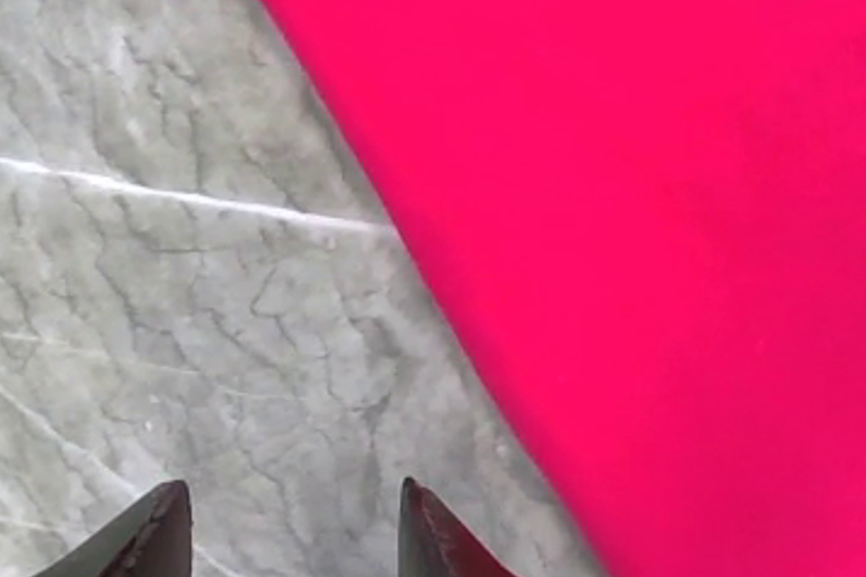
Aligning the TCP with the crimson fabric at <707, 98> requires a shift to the right.
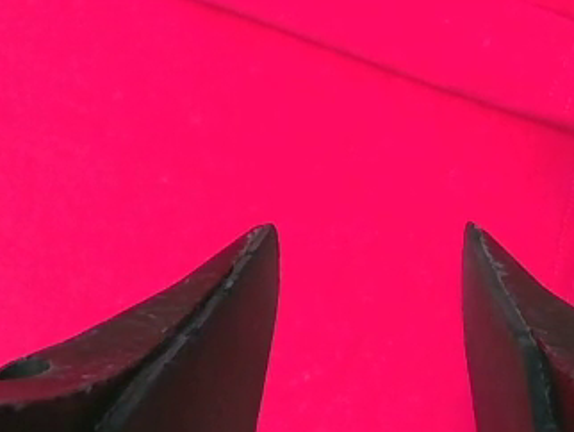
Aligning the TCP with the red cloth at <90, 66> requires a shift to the left.
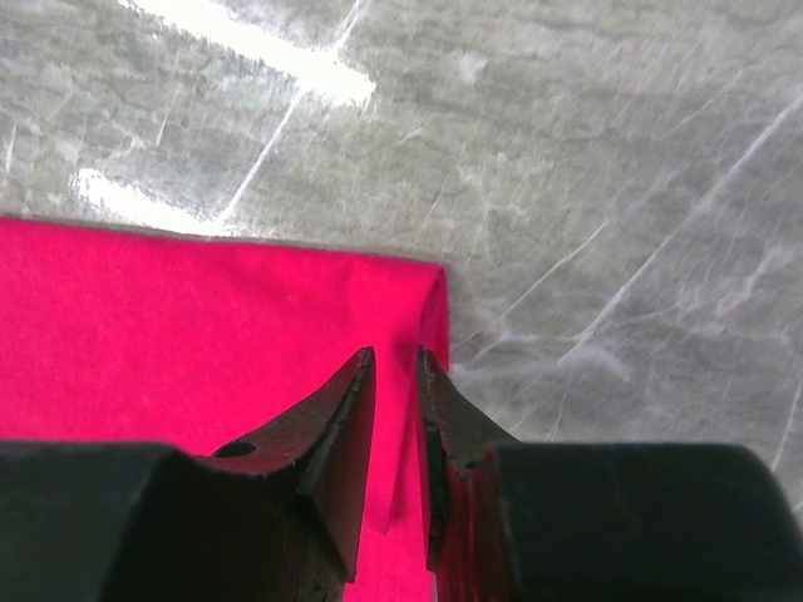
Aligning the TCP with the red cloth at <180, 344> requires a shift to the left.
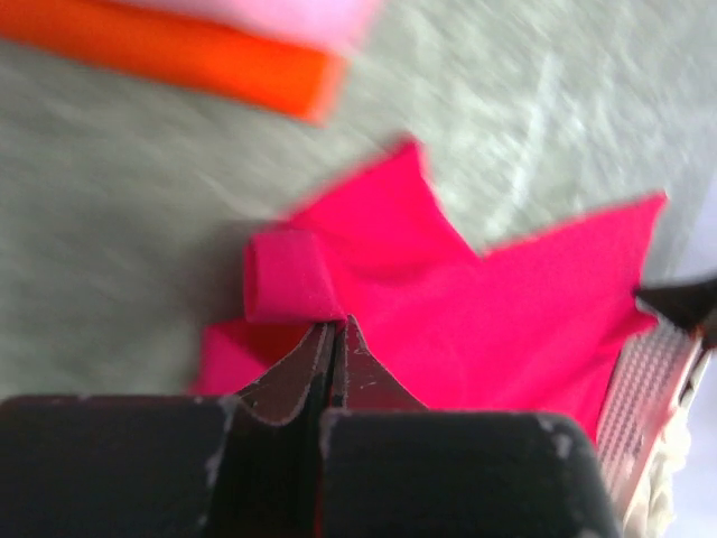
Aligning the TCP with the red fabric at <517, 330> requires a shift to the right.
